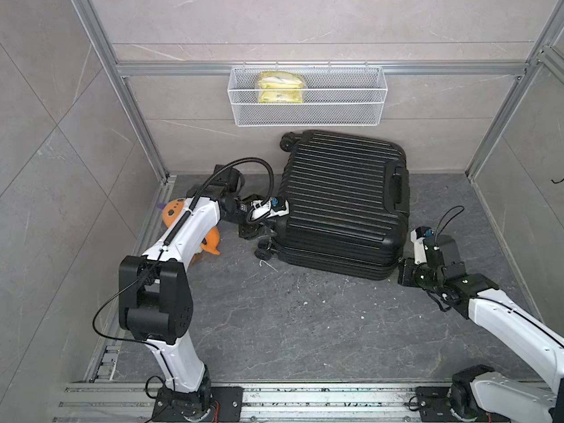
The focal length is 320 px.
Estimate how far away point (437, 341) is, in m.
0.847
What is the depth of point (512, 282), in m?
0.956
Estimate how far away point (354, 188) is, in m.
0.920
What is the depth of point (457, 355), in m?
0.827
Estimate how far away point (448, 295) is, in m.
0.620
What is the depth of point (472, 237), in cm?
105.5
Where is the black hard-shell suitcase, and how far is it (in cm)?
(345, 199), 88.6 cm
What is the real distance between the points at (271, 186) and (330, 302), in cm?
39.6
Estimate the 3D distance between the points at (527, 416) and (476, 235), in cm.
62.4
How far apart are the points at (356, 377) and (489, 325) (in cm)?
37.4
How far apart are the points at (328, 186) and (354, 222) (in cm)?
13.7
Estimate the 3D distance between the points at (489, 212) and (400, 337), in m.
0.627
